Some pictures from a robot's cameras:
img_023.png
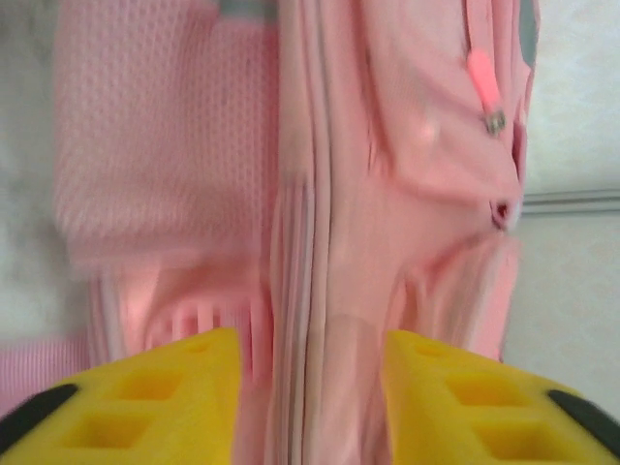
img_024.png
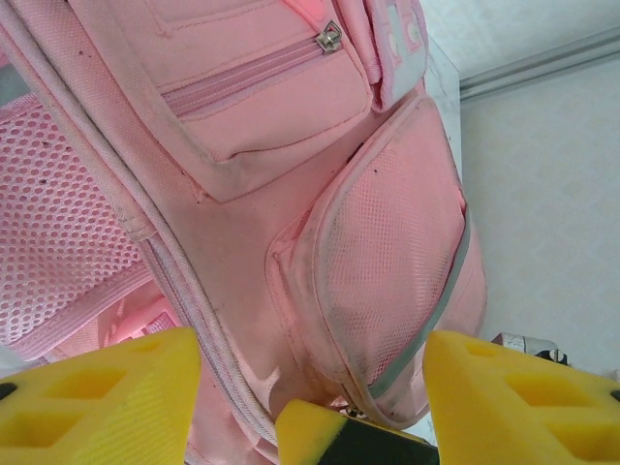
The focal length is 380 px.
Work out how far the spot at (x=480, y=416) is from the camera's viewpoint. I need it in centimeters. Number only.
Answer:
6.5
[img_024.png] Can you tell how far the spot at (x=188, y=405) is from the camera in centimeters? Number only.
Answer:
8.9
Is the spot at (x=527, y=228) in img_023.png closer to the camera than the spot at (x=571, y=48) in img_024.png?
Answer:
No
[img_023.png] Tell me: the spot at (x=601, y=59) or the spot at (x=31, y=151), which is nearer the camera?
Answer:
spot at (x=31, y=151)
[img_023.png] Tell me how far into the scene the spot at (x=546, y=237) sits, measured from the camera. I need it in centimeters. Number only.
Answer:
66.6
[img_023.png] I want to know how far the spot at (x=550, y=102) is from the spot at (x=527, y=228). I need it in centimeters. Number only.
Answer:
32.3
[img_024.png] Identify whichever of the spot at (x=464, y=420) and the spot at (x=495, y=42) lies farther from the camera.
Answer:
spot at (x=495, y=42)
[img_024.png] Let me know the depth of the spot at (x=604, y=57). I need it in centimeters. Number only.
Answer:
56.8
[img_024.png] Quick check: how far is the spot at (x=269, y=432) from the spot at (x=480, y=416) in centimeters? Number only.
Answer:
11.2
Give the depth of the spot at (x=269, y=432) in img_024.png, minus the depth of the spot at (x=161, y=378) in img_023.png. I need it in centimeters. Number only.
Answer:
8.3
